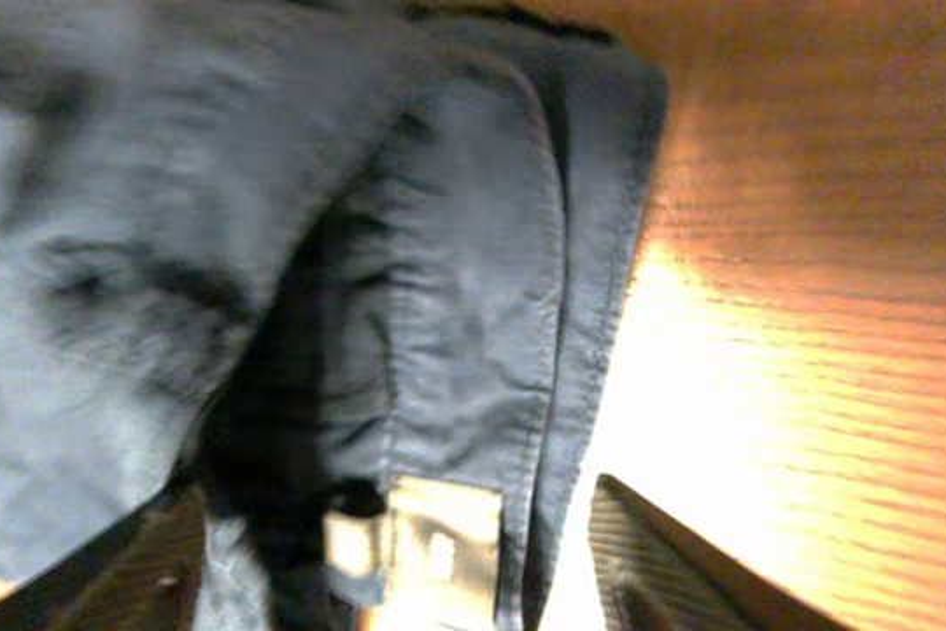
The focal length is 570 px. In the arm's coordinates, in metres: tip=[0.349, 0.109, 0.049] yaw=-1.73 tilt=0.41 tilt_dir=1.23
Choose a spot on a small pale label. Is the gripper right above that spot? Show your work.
Small pale label: pixel (440, 544)
Going straight down, the gripper lands at: (483, 378)
Error right in the image ≈ -0.008 m
Error up in the image ≈ -0.052 m
Image right, in the arm's axes = (cos(yaw), sin(yaw)) = (cos(-1.73), sin(-1.73)) = (-0.159, -0.987)
Image up, in the arm's axes = (-sin(yaw), cos(yaw)) = (0.987, -0.159)
Move = error right * image right + error up * image up = -0.008 * (-0.159, -0.987) + (-0.052) * (0.987, -0.159) = (-0.050, 0.016) m
Goal = tip + move = (0.349, 0.109) + (-0.050, 0.016) = (0.299, 0.125) m
Length of the move = sqrt((-0.050)^2 + 0.016^2) = 0.052 m
Lined up (within 0.02 m)? 0.052 >= 0.02, so no
